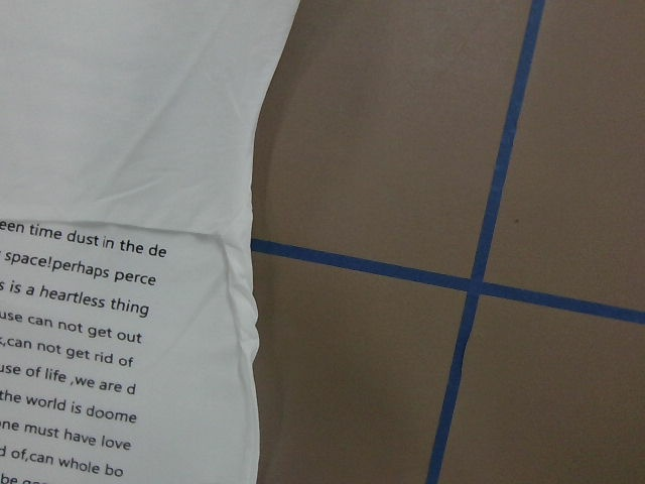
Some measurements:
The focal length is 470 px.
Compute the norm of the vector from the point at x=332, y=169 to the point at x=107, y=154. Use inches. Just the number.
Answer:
6.8
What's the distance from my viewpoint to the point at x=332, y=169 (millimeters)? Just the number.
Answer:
360
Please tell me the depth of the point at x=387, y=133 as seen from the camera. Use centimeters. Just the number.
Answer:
35.9
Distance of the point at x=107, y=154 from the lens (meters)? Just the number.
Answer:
0.355
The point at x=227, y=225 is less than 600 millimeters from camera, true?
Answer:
Yes
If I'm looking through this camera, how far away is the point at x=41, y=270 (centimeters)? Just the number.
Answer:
35.8
